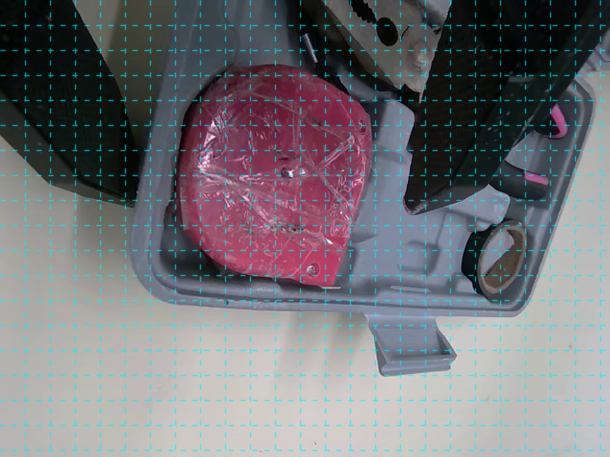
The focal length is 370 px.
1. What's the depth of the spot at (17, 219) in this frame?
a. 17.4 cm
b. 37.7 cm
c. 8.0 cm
c
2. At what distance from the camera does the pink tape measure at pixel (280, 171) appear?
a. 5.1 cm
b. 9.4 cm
b
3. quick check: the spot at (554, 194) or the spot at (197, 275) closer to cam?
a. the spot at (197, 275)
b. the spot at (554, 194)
a
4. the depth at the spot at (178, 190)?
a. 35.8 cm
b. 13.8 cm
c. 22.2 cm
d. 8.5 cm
d
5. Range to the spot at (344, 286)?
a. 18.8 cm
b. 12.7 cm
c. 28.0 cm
b
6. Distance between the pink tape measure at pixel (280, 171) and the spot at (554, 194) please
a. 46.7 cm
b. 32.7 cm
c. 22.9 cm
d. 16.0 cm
d
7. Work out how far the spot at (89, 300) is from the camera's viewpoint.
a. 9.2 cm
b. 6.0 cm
a
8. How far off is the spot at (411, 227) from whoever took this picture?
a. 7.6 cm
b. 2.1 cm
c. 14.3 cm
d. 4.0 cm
c
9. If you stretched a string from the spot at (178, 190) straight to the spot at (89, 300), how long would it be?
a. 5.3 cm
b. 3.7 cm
b
